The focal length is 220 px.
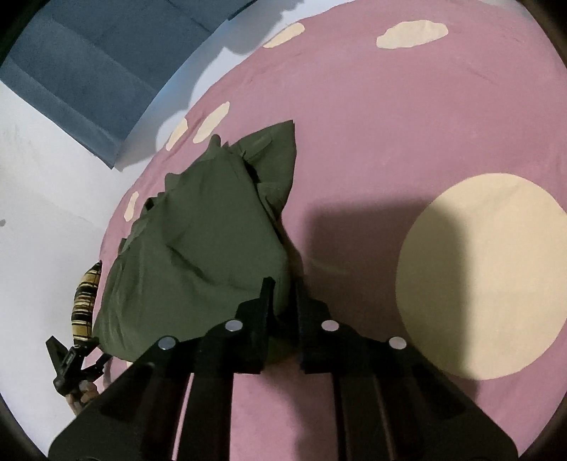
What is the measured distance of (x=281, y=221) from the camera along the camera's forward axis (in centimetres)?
15.5

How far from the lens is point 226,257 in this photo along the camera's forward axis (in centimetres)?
15.6

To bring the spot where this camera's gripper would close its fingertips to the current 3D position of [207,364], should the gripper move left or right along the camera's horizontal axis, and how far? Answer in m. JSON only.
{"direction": "left", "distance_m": 0.025}

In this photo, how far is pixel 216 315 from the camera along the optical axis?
138mm

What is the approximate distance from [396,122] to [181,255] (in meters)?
0.203

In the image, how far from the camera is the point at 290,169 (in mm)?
171

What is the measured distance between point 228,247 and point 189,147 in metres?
0.332

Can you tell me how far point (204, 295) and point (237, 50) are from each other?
73.8 centimetres

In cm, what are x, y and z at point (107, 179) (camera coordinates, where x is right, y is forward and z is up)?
(-90.1, 81.8, 26.3)

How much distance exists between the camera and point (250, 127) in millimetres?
253

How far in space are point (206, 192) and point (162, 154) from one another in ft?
1.526

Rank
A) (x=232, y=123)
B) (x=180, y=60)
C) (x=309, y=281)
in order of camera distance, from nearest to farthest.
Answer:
(x=309, y=281)
(x=232, y=123)
(x=180, y=60)

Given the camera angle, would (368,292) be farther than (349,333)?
Yes

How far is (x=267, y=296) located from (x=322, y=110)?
165 mm

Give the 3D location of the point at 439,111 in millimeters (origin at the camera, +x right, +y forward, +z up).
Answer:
(101, 101, 79)

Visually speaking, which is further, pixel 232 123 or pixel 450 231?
pixel 232 123

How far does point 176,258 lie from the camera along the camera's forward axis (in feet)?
0.586

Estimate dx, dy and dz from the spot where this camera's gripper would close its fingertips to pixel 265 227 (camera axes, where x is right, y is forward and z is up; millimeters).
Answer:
(-14, 19, 39)

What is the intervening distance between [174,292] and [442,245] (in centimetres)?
19.3

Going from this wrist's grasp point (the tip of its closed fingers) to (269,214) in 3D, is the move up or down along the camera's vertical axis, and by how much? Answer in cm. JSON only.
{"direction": "up", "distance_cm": 4.9}

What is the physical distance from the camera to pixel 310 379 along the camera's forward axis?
98 mm

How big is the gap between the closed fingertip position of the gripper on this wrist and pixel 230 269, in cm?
4.6

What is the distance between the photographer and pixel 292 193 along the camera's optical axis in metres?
0.157

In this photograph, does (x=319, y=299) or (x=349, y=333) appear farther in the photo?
(x=319, y=299)

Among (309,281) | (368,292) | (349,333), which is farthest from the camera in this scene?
(309,281)

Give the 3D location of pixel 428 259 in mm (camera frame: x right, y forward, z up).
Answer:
(66, 85, -13)

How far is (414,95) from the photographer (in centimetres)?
11.9
